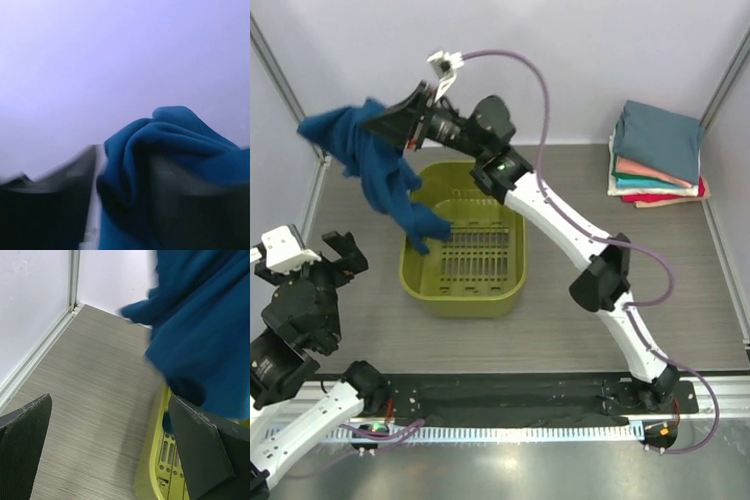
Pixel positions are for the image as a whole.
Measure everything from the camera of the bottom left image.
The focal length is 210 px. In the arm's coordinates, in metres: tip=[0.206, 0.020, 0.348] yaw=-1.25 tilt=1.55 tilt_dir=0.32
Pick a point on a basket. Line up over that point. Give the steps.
Basket: at (149, 466)
Spot straight below the gripper: (79, 487)
Gap right in the picture ≈ 0.089 m
Gap up in the picture ≈ 0.001 m
Picture right, in the arm's axes = (cos(yaw), sin(yaw)) = (cos(-1.25), sin(-1.25)) = (0.315, -0.949)
Picture up, in the arm's axes = (-sin(yaw), cos(yaw)) = (0.949, 0.315)
Move = gap right × picture right + gap up × picture up = 0.089 × (0.315, -0.949) + 0.001 × (0.949, 0.315) = (0.029, -0.084) m
Target = tip + move = (0.206, 0.020) + (0.029, -0.084) = (0.235, -0.064) m
Distance to move = √(0.029² + (-0.084)²) = 0.089 m
Lined up before the move (within 0.02 m)? 0.089 ≥ 0.02, so no
